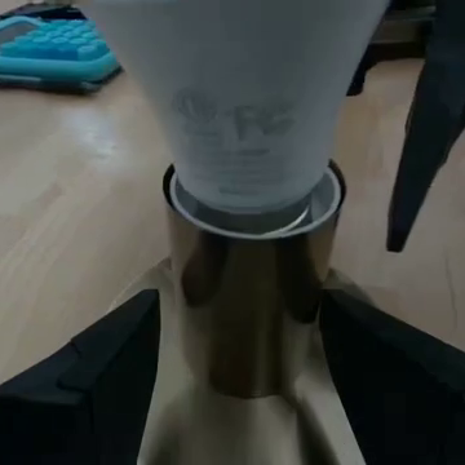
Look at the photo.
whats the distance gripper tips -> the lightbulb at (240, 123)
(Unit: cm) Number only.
6
